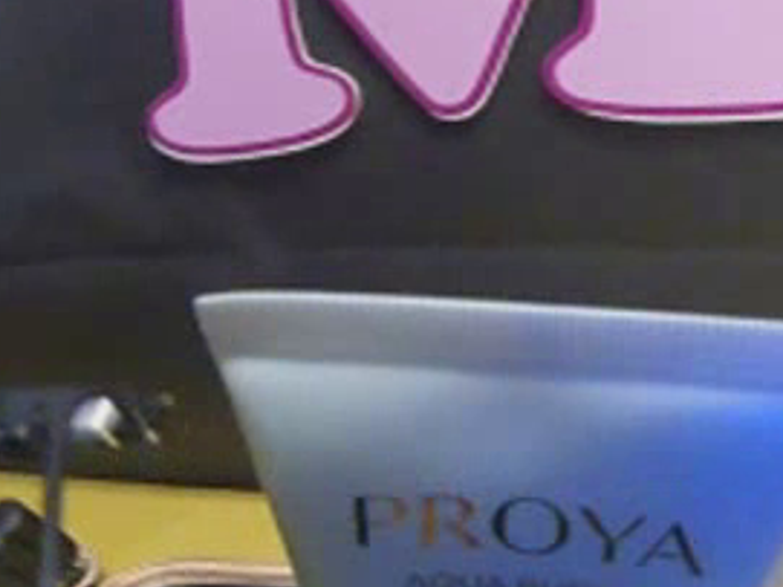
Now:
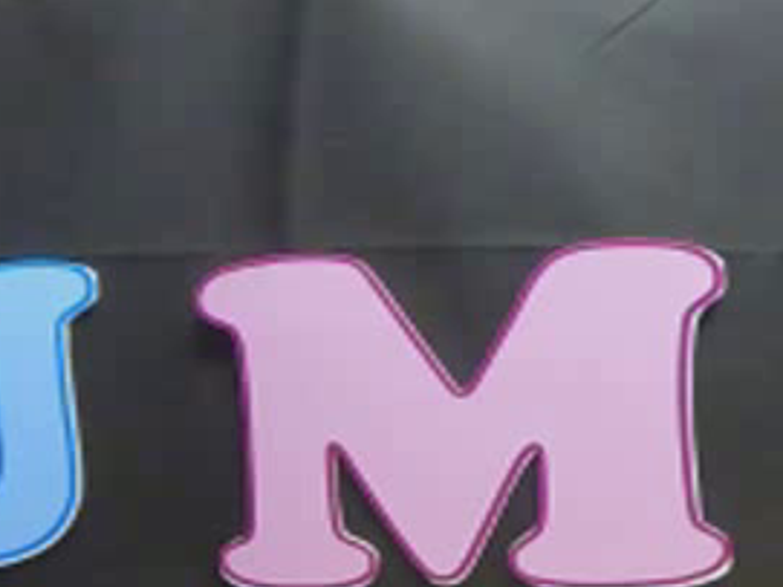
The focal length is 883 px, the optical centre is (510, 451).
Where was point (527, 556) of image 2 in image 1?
[571, 69]
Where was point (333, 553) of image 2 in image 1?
[296, 91]
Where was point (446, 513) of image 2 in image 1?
[448, 17]
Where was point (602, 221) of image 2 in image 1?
out of view
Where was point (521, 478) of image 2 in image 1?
out of view
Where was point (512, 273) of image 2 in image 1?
out of view
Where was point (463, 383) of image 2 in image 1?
out of view
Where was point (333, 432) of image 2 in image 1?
out of view
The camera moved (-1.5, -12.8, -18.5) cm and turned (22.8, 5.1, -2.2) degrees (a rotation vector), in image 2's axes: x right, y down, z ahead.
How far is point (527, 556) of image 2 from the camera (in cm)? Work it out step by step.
Match in image 1: (571, 69)
Lens distortion: too large to triangulate
Estimated depth ≈ 62.1 cm
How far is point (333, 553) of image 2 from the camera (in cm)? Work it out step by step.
Match in image 1: (296, 91)
Lens distortion: too large to triangulate
Estimated depth ≈ 63.4 cm
